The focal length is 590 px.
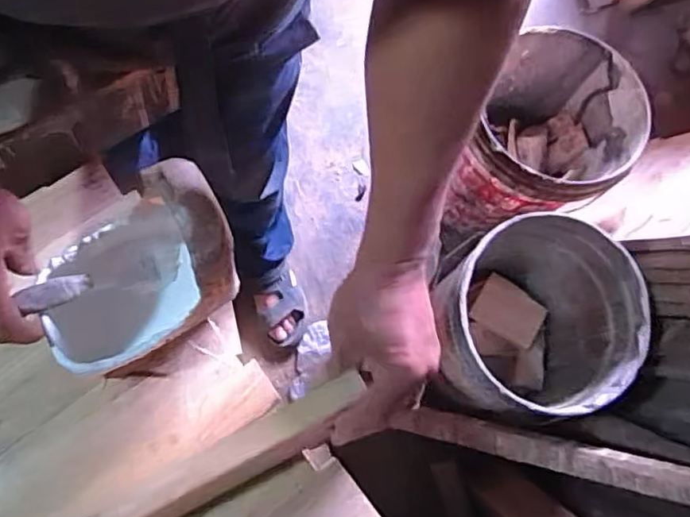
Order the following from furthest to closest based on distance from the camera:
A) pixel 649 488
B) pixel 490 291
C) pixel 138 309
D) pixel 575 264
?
1. pixel 490 291
2. pixel 575 264
3. pixel 649 488
4. pixel 138 309

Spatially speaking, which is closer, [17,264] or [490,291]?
[17,264]

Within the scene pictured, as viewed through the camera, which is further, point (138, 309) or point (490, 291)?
point (490, 291)

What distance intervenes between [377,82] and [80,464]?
383mm

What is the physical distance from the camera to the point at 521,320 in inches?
47.18

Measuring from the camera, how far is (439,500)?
1.188m

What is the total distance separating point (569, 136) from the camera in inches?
48.67

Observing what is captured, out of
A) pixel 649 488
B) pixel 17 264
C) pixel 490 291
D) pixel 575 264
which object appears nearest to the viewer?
pixel 17 264

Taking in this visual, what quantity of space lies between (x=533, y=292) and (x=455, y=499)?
1.391 feet

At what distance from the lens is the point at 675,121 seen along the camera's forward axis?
1.533 m

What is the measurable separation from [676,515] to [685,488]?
8.5cm

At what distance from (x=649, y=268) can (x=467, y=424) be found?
398 millimetres

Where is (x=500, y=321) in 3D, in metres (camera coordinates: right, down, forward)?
(0.297, 0.117, 1.202)

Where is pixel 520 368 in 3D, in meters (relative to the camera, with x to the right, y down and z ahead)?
(0.332, 0.207, 1.204)

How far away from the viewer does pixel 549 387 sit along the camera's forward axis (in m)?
1.215

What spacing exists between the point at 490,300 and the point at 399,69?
90.9 centimetres

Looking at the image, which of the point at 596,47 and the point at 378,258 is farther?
the point at 596,47

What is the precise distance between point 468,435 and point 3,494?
721 millimetres

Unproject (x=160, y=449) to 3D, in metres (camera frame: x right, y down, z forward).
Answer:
(-0.156, 0.158, 0.490)

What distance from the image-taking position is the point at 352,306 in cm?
42.5

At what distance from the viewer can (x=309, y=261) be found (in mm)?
1264

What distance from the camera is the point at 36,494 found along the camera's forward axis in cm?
46.3

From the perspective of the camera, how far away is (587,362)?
112.6cm
